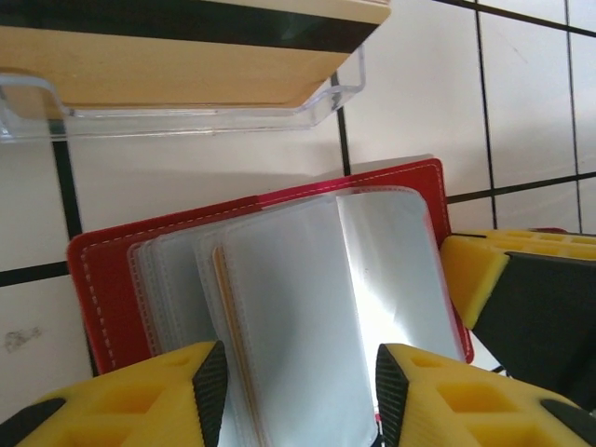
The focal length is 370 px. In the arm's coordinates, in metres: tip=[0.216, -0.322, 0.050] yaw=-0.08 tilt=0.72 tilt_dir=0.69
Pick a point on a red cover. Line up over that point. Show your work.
Red cover: pixel (98, 253)
Spot straight below the gripper: (290, 353)
Offset right in the picture: about -0.044 m
Offset up in the picture: about 0.027 m
Picture right, in the arm's axes = (cos(yaw), sin(yaw)) = (cos(-0.08), sin(-0.08)) = (0.997, -0.080)
Picture up, in the arm's axes = (-sin(yaw), cos(yaw)) = (0.080, 0.997)
Move = offset right * picture right + offset up * picture up = -0.044 * (0.997, -0.080) + 0.027 * (0.080, 0.997) = (-0.042, 0.030) m
Goal = tip + move = (0.216, -0.322) + (-0.042, 0.030) = (0.174, -0.292) m
Distance to move = sqrt((-0.042)^2 + 0.030^2) = 0.052 m
Lined up before the move (within 0.02 m)? 0.052 >= 0.02, so no
